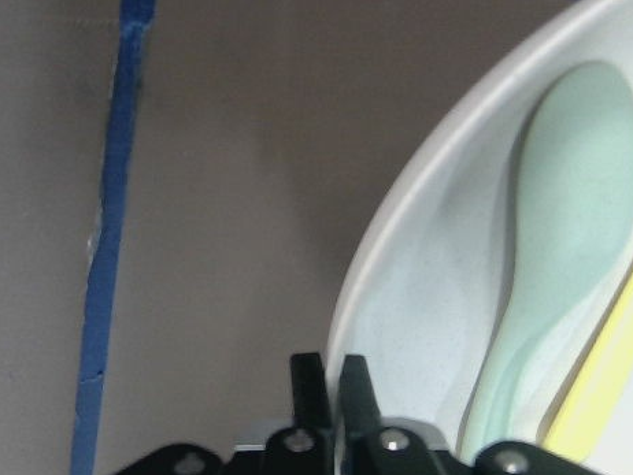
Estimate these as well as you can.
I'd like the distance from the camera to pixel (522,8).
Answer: Around 236 millimetres
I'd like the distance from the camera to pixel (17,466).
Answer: Around 255 millimetres
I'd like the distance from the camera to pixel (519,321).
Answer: Around 186 millimetres
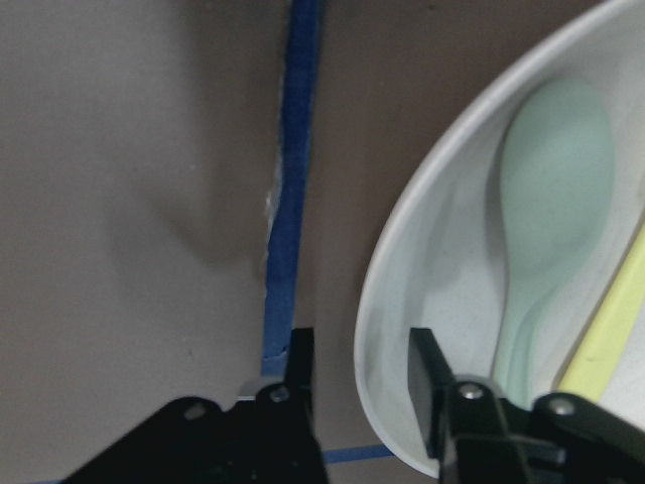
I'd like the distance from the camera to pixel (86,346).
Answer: Around 152 millimetres
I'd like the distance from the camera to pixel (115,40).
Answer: Around 109 millimetres
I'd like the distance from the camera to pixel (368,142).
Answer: Around 134 millimetres
